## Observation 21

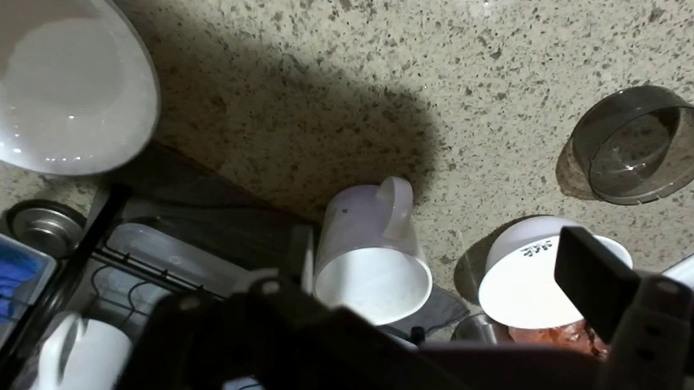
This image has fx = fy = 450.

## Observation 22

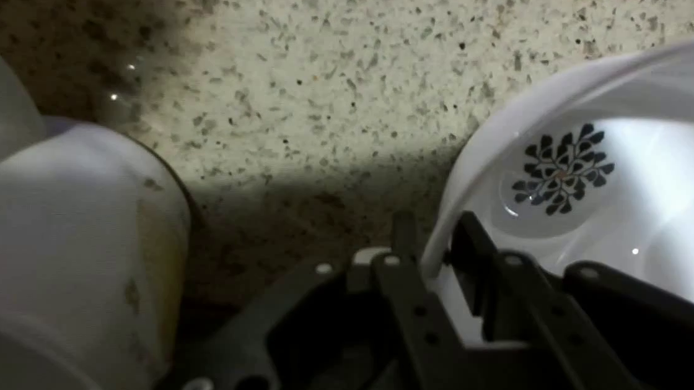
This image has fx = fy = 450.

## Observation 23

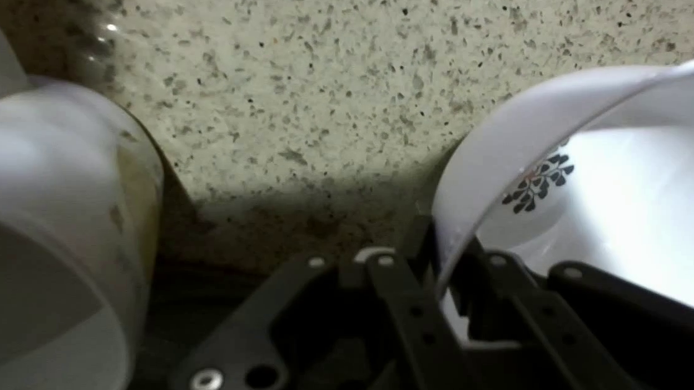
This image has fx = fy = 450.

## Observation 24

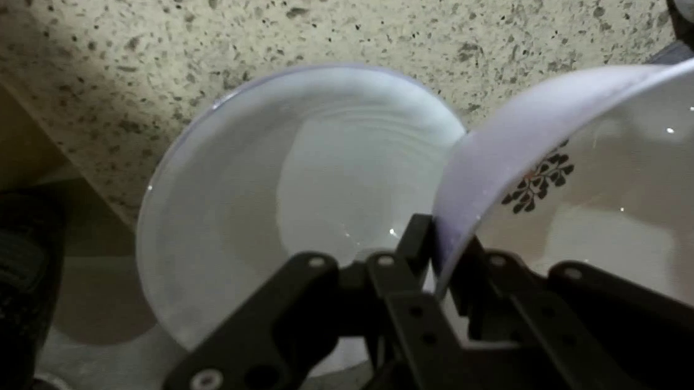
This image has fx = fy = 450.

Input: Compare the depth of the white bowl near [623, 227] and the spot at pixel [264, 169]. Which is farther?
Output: the spot at pixel [264, 169]
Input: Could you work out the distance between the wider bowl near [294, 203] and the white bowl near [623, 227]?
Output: ~161 millimetres
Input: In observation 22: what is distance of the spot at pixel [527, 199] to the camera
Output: ~194 millimetres
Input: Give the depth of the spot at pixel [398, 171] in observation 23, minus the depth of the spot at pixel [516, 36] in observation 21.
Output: -134 millimetres
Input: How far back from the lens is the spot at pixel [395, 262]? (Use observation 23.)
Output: ~127 millimetres
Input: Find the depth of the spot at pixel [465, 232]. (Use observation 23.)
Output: ~126 millimetres
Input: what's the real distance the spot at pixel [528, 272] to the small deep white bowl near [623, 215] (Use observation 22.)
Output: ~104 millimetres
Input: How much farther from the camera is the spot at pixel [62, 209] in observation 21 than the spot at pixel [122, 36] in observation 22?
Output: 296 millimetres
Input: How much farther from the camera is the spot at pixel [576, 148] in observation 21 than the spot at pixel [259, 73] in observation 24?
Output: 185 millimetres
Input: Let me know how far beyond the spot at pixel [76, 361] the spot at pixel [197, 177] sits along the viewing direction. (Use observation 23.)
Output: ~50 millimetres
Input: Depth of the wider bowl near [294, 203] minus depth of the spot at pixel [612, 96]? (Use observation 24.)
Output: ~151 millimetres
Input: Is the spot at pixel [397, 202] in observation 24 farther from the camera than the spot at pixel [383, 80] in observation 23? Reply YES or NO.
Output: YES
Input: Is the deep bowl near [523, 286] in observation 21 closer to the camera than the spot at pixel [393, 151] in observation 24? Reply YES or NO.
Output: NO
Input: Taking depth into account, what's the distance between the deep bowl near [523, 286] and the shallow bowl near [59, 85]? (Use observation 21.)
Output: ~474 millimetres
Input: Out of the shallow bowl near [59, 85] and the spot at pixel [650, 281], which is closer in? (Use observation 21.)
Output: the spot at pixel [650, 281]
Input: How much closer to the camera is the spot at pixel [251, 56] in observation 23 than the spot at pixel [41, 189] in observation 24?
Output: 167 millimetres
